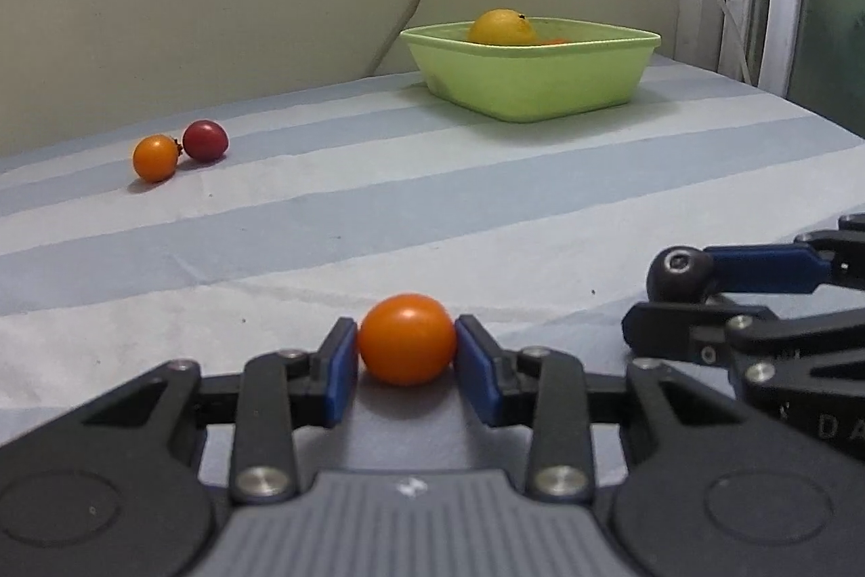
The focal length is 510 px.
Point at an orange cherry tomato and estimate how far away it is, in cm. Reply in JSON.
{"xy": [406, 339], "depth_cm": 14.3}
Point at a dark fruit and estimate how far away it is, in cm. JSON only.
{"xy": [679, 272], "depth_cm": 15.9}
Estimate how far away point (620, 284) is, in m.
0.190
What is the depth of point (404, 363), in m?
0.144
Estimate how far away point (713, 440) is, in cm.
6.1
